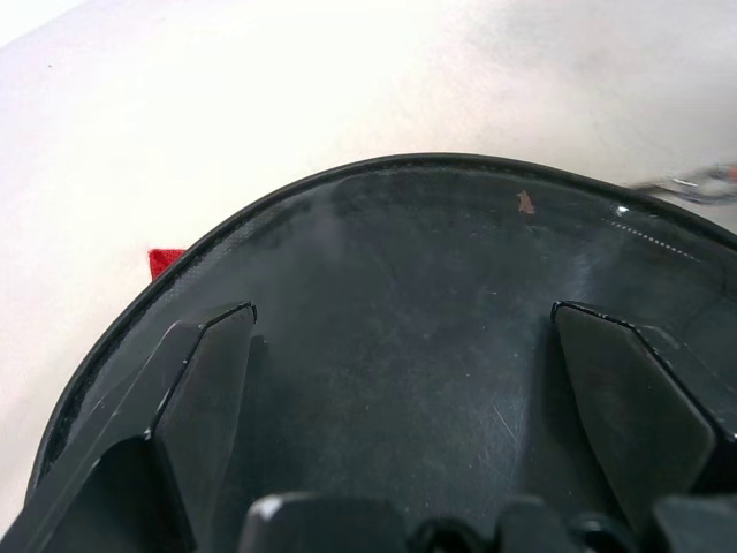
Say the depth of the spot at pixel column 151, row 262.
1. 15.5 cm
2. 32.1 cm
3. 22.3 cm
1. 15.5 cm
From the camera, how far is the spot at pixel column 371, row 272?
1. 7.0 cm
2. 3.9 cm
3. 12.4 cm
3. 12.4 cm
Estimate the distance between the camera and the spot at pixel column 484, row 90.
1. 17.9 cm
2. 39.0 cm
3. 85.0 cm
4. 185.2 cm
1. 17.9 cm
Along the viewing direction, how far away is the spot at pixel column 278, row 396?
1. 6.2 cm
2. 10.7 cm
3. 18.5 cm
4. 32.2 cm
2. 10.7 cm
